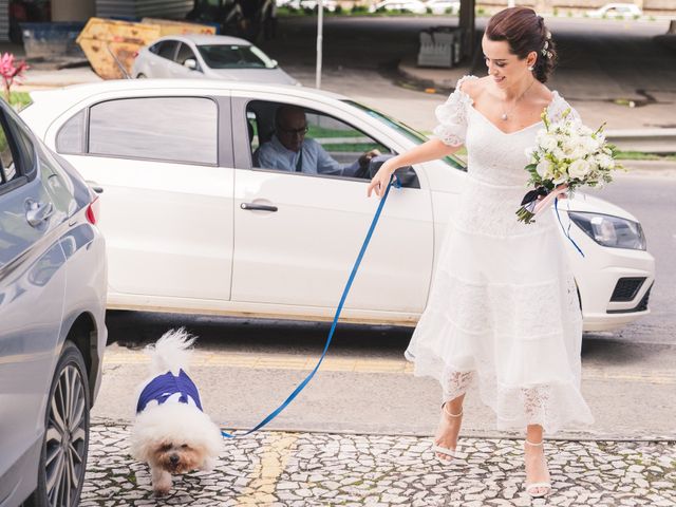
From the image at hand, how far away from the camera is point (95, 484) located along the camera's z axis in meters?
4.89

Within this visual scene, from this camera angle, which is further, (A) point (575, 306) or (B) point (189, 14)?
(B) point (189, 14)

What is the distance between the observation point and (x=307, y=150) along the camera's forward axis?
745 centimetres

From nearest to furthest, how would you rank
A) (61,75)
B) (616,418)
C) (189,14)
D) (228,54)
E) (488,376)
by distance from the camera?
(488,376) → (616,418) → (228,54) → (61,75) → (189,14)

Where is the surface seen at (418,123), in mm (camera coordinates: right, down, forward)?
(1371, -2213, 20094)

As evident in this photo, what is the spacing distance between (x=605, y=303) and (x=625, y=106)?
17.8 meters

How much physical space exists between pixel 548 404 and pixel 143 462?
1.65 m

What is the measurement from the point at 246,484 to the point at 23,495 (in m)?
1.43

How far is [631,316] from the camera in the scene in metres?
7.36

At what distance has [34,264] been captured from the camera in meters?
3.80

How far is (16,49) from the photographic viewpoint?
33.6 metres

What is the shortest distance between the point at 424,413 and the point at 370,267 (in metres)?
1.17

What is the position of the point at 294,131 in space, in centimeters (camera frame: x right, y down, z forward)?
(-28, -77, 745)

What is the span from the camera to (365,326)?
831 centimetres

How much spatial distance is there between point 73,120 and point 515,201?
136 inches

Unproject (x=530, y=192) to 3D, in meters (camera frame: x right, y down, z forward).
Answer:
(0.76, -0.24, 4.68)

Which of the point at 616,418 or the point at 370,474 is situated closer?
the point at 370,474

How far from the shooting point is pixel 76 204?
461 centimetres

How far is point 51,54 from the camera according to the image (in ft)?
100

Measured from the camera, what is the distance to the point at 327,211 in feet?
23.0

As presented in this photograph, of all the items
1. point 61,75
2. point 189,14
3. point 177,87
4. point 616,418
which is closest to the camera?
point 616,418

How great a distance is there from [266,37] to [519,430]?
34617 mm

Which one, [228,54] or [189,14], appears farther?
[189,14]
